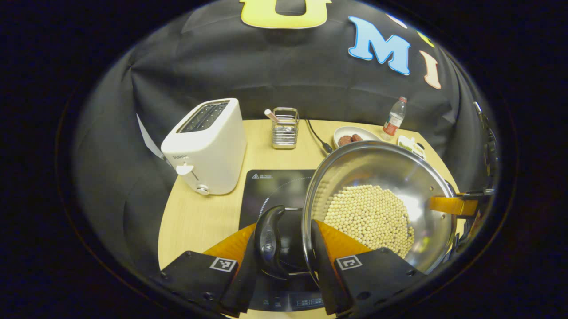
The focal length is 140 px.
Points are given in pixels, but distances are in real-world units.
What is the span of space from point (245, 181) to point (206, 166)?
3.79 inches

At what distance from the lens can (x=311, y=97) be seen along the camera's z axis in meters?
0.511

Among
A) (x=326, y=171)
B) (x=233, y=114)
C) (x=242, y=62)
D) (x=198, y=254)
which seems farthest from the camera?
(x=242, y=62)

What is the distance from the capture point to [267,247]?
9.6 cm

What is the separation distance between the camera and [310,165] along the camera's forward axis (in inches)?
15.82

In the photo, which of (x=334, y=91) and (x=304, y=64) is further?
(x=334, y=91)

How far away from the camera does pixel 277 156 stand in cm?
42.6

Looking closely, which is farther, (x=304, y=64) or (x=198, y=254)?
(x=304, y=64)

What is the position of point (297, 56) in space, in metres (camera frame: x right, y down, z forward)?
(0.049, -0.423, 0.369)

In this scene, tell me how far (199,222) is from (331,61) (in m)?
0.703

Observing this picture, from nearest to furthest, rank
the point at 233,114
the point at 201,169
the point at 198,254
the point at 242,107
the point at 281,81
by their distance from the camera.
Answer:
the point at 198,254, the point at 201,169, the point at 233,114, the point at 281,81, the point at 242,107

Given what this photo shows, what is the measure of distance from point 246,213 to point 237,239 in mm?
144

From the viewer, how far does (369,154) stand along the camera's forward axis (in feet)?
0.693

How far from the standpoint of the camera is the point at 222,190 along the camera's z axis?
0.303 meters

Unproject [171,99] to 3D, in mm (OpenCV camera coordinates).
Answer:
(-487, -303, 418)

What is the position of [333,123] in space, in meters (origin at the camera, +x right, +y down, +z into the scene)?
(0.217, -0.187, 0.575)

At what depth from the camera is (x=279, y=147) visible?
440 millimetres

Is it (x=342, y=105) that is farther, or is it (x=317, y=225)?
(x=342, y=105)

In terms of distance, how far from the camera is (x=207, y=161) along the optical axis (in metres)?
0.226

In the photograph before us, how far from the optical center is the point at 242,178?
14.34 inches

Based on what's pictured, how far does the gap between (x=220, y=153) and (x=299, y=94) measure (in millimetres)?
419

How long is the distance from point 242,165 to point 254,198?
159 mm

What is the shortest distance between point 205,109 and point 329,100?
46.7 centimetres
